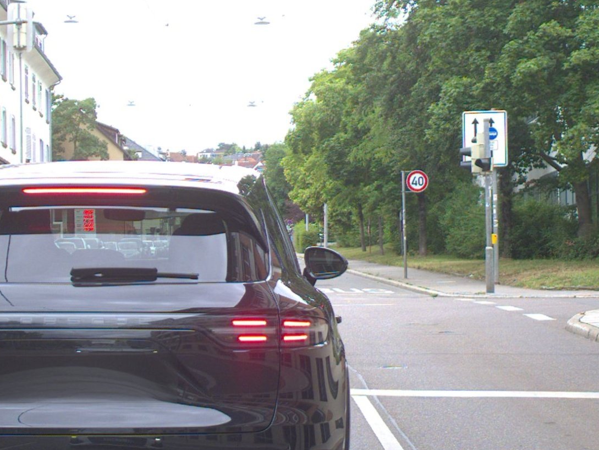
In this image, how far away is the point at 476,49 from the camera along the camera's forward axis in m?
46.1

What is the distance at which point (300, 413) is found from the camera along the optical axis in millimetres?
6500

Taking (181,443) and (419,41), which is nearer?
(181,443)

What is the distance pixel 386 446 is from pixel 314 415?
17.4ft

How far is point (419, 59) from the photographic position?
5708 centimetres

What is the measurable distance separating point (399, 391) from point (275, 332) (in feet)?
29.2

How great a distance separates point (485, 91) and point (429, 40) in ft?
33.8

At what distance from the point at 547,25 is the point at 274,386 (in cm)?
3803

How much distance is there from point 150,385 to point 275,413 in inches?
18.0

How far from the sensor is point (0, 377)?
648cm

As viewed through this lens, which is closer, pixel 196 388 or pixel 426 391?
pixel 196 388

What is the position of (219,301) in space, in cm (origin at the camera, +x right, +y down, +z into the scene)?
(-28, 26, 653)

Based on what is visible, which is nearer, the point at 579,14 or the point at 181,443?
the point at 181,443

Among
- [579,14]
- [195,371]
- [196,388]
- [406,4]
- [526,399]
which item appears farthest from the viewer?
[406,4]

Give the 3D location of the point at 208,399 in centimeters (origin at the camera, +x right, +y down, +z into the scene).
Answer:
(-32, 60, 656)

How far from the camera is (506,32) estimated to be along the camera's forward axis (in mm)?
45440

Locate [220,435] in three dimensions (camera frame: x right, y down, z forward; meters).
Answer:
(-0.27, 0.72, 6.46)

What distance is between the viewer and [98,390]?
6.41m

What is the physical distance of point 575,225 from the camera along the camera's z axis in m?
56.0

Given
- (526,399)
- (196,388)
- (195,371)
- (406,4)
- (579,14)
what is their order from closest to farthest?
1. (196,388)
2. (195,371)
3. (526,399)
4. (579,14)
5. (406,4)

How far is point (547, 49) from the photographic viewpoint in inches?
1690

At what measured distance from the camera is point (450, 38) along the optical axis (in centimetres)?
4743

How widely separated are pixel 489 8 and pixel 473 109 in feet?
14.5
